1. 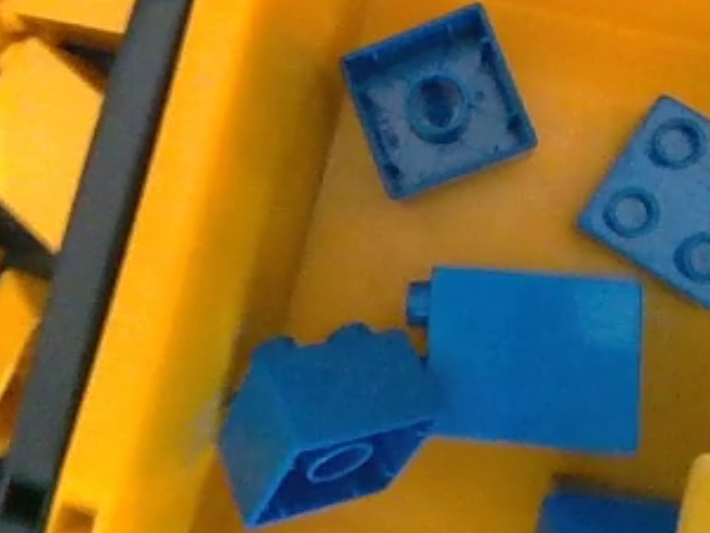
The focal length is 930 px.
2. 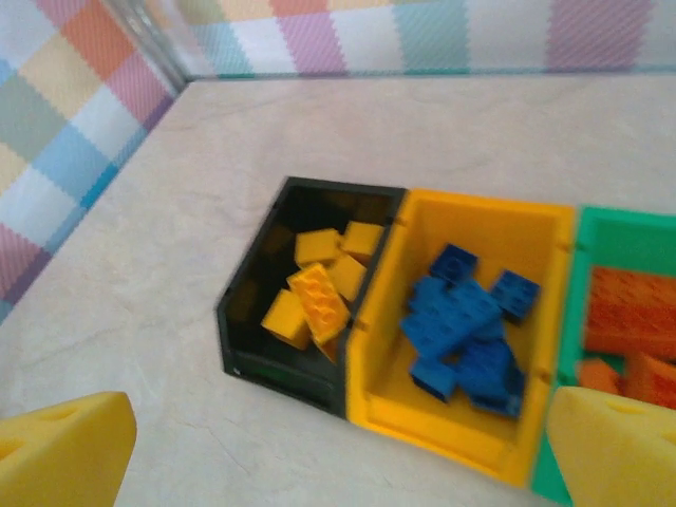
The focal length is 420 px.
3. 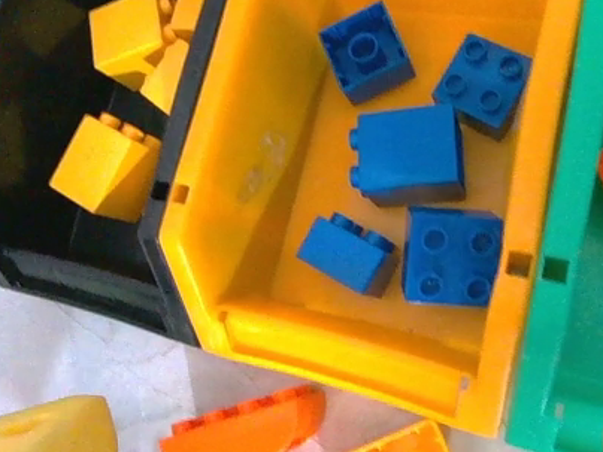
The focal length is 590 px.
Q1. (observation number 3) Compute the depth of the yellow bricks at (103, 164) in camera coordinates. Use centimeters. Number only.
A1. 27.7

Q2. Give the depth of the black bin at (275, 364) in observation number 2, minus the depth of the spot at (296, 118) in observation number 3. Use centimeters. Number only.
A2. 7.2

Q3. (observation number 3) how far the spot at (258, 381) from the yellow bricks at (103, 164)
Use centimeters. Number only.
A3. 12.2

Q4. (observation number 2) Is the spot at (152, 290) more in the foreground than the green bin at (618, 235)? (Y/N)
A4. N

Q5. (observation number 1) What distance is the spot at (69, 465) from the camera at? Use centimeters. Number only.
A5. 14.3

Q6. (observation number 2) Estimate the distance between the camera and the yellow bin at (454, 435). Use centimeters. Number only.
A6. 26.4

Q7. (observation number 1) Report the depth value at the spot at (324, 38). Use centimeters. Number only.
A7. 18.1

